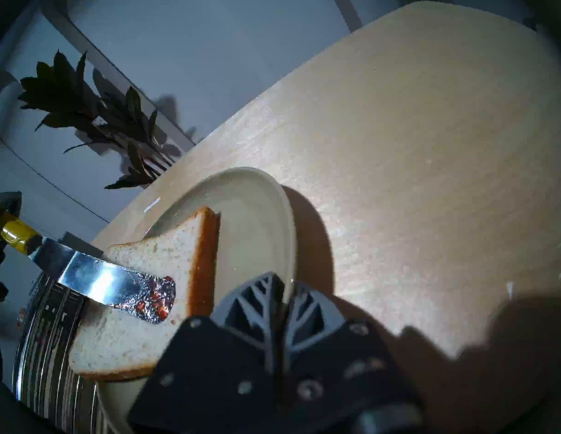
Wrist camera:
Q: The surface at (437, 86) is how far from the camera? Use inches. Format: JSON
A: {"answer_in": 5.5}
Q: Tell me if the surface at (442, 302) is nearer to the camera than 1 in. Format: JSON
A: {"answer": false}
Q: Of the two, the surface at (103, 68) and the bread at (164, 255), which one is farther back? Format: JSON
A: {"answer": "surface at (103, 68)"}
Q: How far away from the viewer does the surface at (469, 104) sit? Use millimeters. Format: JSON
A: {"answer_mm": 117}
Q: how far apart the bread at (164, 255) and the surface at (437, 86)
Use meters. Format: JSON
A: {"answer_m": 0.231}
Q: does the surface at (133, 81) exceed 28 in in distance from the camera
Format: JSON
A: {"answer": true}
